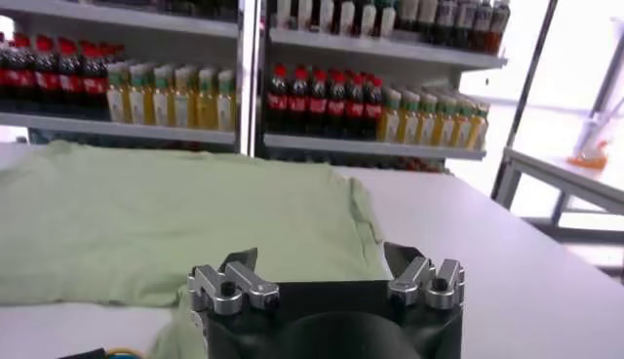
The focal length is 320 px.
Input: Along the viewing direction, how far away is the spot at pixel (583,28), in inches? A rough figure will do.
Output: about 72 in
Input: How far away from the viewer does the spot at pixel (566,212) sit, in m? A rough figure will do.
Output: about 2.12 m
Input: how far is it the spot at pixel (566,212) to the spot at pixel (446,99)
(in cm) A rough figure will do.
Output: about 179 cm
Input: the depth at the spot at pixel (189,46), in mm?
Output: about 979 mm
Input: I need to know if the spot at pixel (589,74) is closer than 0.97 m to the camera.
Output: no
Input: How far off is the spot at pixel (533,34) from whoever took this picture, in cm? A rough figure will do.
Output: about 166 cm
